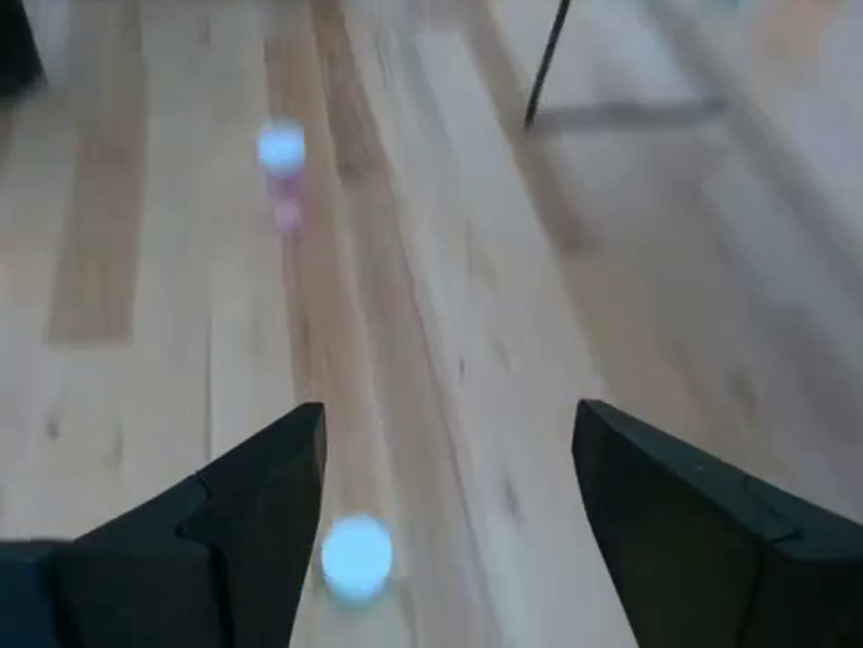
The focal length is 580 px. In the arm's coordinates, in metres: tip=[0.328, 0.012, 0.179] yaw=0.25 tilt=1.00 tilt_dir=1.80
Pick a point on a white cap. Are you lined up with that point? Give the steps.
White cap: at (356, 548)
Where the gripper would land if it went straight down: (398, 622)
Error right in the image ~ -0.019 m
Error up in the image ~ 0.013 m
Image right, in the arm's axes = (cos(yaw), sin(yaw)) = (cos(0.25), sin(0.25)) = (0.969, 0.247)
Image up, in the arm's axes = (-sin(yaw), cos(yaw)) = (-0.247, 0.969)
Move = error right * image right + error up * image up = -0.019 * (0.969, 0.247) + 0.013 * (-0.247, 0.969) = (-0.022, 0.008) m
Goal = tip + move = (0.328, 0.012) + (-0.022, 0.008) = (0.306, 0.020) m
Distance to move = sqrt((-0.022)**2 + 0.008**2) = 0.023 m
Lined up (within 0.02 m)? 0.023 >= 0.02, so no
